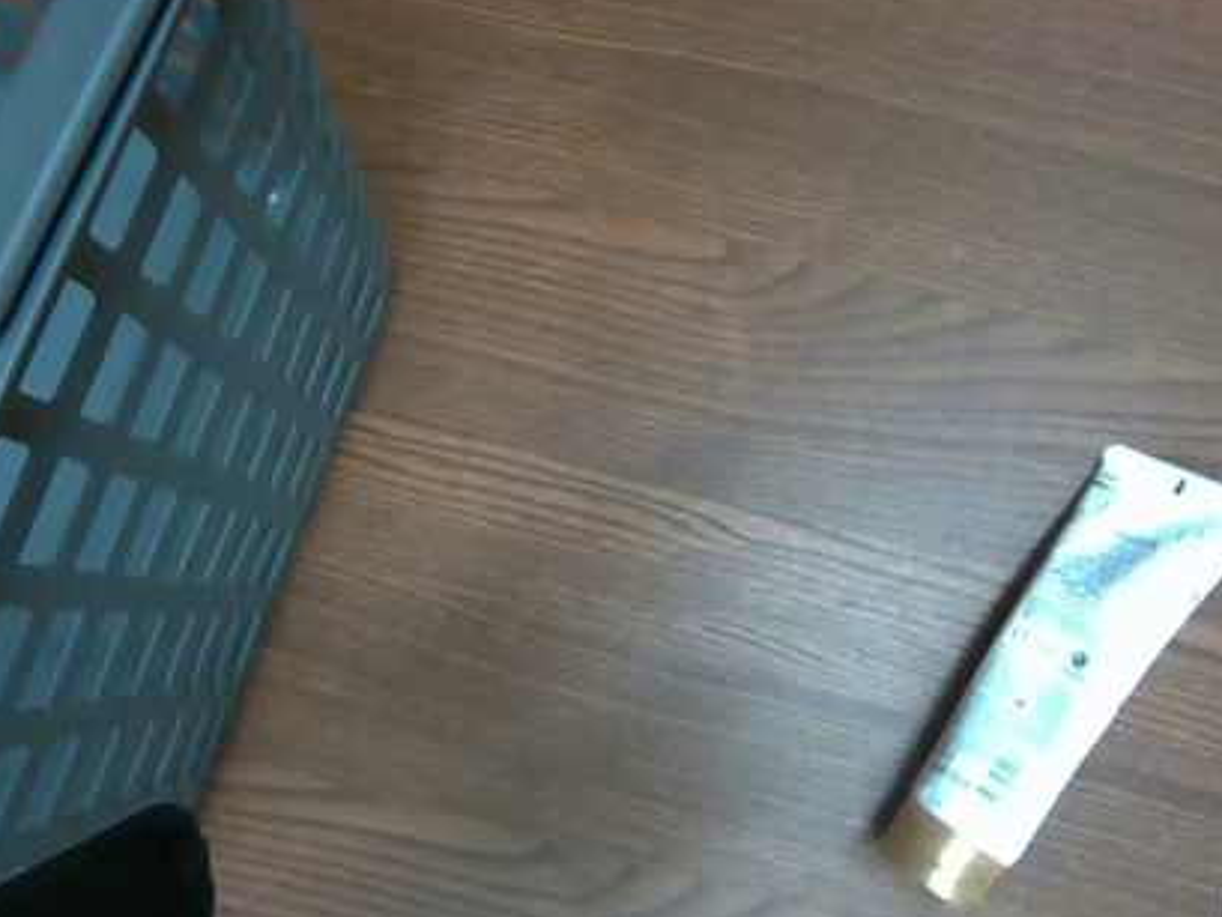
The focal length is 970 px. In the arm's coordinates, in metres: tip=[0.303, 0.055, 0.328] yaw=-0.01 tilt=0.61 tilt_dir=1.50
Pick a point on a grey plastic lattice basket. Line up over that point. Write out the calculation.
Grey plastic lattice basket: at (67, 279)
Spot straight below the gripper: (668, 714)
Gap right in the picture ≈ -0.132 m
Gap up in the picture ≈ 0.100 m
Picture right, in the arm's axes = (cos(yaw), sin(yaw)) = (cos(-0.01), sin(-0.01)) = (1.000, -0.010)
Picture up, in the arm's axes = (-sin(yaw), cos(yaw)) = (0.010, 1.000)
Move = gap right * picture right + gap up * picture up = -0.132 * (1.000, -0.010) + 0.100 * (0.010, 1.000) = (-0.131, 0.101) m
New position = tip + move = (0.303, 0.055) + (-0.131, 0.101) = (0.172, 0.156) m
Length of the move = sqrt((-0.131)^2 + 0.101^2) = 0.165 m
Lined up before the move (within 0.02 m)? 0.165 >= 0.02, so no
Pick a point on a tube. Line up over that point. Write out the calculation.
Tube: at (1163, 527)
Spot straight below the gripper: (668, 714)
Gap right in the picture ≈ 0.208 m
Gap up in the picture ≈ 0.082 m
Picture right, in the arm's axes = (cos(yaw), sin(yaw)) = (cos(-0.01), sin(-0.01)) = (1.000, -0.010)
Picture up, in the arm's axes = (-sin(yaw), cos(yaw)) = (0.010, 1.000)
Move = gap right * picture right + gap up * picture up = 0.208 * (1.000, -0.010) + 0.082 * (0.010, 1.000) = (0.209, 0.080) m
New position = tip + move = (0.303, 0.055) + (0.209, 0.080) = (0.512, 0.135) m
Length of the move = sqrt(0.209^2 + 0.080^2) = 0.224 m
Lined up before the move (within 0.02 m)? 0.224 >= 0.02, so no
